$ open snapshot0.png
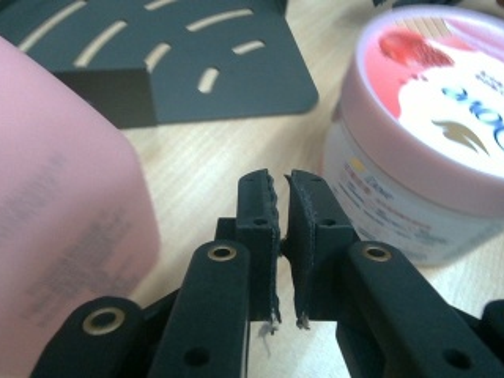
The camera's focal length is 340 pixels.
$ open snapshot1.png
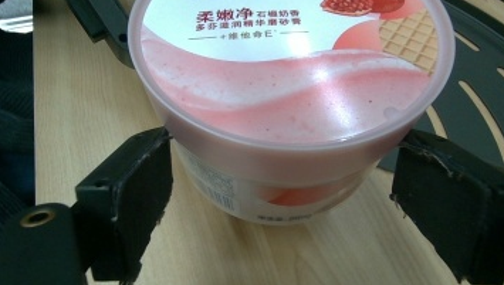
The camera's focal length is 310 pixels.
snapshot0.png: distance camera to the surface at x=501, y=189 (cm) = 10.5
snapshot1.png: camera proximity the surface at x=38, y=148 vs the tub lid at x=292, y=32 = tub lid at x=292, y=32
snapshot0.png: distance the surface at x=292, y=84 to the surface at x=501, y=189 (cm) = 14.2
